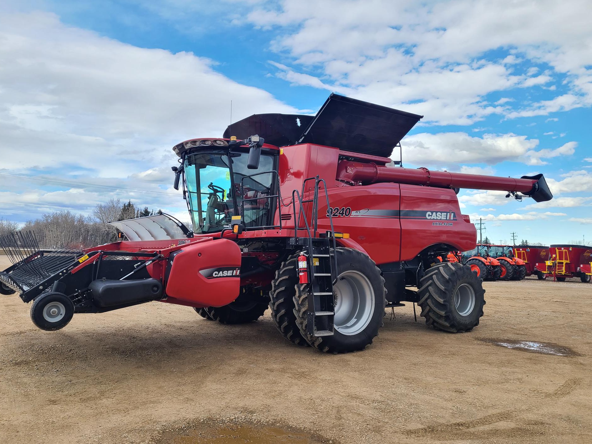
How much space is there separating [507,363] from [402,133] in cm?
424

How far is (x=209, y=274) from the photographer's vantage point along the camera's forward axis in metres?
5.20

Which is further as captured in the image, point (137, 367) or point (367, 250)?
point (367, 250)

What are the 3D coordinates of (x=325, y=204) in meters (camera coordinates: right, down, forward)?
(0.45, -0.27, 6.79)

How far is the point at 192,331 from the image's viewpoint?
7.48 m

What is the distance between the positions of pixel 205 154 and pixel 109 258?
7.50ft

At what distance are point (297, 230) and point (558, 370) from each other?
3.51m

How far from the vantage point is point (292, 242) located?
5.98 meters

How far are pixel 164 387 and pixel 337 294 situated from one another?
2695 mm

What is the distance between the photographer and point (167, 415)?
3660 millimetres

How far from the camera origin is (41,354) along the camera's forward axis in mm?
5559

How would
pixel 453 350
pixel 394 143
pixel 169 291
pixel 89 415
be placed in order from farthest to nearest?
pixel 394 143 → pixel 453 350 → pixel 169 291 → pixel 89 415

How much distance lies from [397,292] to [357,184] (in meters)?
1.99

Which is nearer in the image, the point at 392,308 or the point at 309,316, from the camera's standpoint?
the point at 309,316

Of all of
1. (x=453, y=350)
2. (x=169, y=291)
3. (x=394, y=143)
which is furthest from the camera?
(x=394, y=143)

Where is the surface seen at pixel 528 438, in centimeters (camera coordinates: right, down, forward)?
(169, 157, 329)

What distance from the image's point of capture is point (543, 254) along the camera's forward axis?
24.2m

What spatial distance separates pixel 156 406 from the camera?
3.88 meters

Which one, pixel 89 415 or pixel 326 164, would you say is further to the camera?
pixel 326 164

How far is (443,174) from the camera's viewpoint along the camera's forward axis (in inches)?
345

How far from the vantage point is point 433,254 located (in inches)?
336

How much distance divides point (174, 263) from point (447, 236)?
543 cm

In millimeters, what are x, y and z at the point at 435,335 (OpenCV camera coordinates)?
(2322, 1885, 7533)
